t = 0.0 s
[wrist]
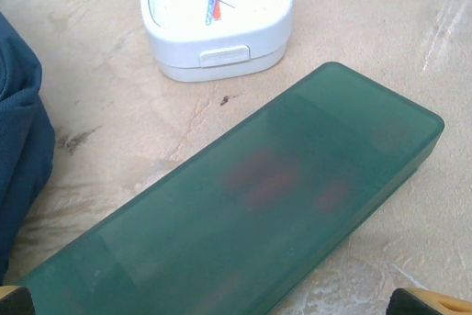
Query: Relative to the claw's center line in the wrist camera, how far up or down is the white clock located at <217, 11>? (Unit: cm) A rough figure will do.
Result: 6 centimeters up in the wrist view.
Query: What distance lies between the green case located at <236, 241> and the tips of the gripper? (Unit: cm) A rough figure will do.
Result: Looks like 5 centimeters.
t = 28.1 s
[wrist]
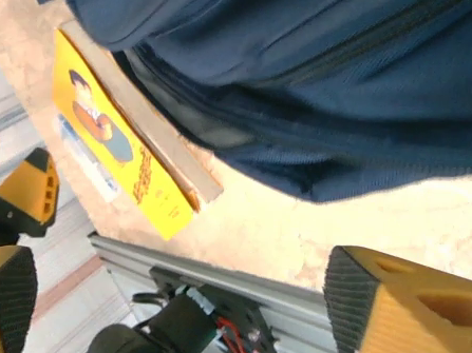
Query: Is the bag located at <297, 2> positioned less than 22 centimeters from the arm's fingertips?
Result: yes
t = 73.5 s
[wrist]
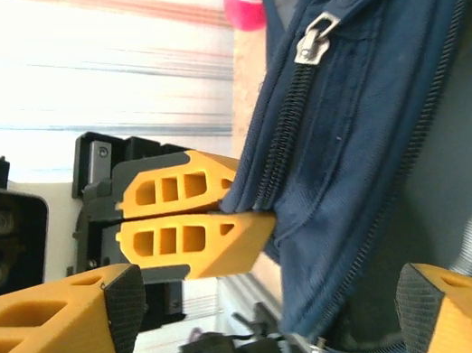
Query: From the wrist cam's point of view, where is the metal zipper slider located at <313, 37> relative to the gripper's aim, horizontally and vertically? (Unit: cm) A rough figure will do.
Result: Translate 1 centimeter right and 5 centimeters up.
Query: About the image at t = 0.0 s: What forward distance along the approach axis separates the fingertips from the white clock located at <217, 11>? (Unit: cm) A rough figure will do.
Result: Around 17 centimeters forward.
